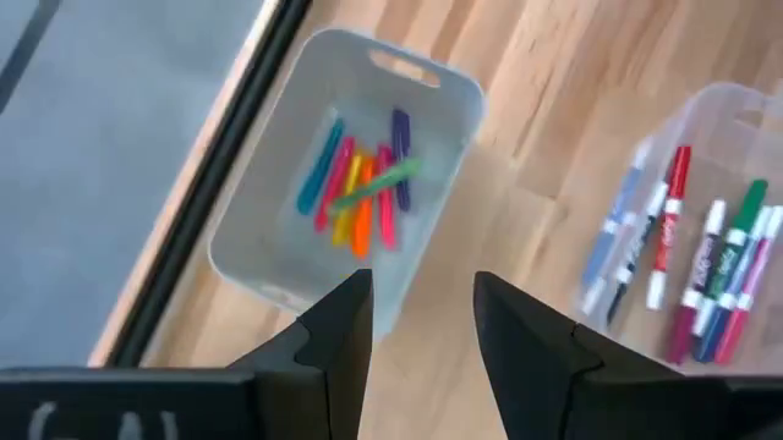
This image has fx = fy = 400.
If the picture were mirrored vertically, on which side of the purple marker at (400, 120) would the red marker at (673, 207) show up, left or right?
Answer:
Right.
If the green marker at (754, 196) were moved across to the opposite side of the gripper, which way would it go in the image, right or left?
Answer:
Left.
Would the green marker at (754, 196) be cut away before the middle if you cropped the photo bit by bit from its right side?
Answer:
Yes.
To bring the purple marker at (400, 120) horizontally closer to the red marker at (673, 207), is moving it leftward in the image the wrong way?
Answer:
Yes.
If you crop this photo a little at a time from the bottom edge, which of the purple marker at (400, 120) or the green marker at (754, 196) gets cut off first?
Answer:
The green marker.
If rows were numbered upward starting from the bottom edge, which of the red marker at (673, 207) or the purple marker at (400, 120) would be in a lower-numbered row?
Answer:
The red marker.
